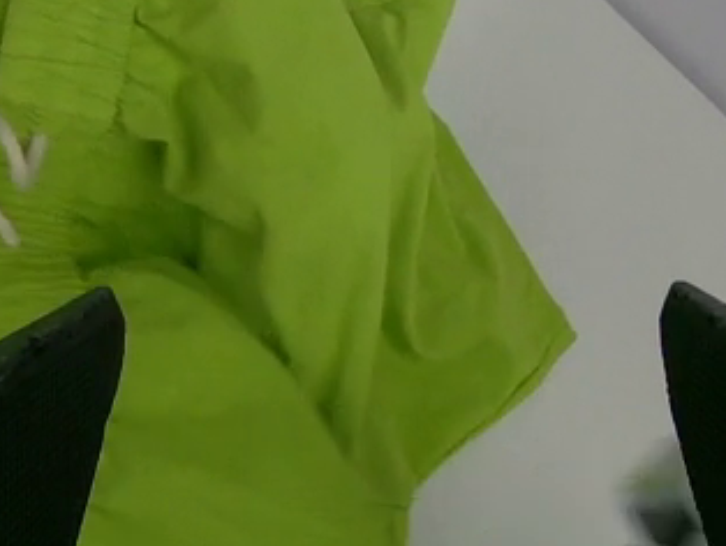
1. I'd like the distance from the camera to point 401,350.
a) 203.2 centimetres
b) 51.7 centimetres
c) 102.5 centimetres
b
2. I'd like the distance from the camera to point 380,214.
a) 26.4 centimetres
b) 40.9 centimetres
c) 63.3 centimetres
b
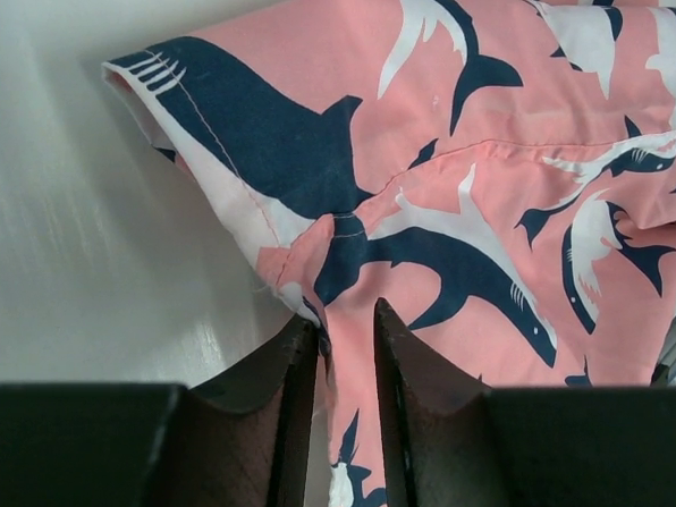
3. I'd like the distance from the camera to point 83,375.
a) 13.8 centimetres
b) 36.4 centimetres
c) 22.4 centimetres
a
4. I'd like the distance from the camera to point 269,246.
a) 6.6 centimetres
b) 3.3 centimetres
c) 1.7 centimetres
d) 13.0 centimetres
d
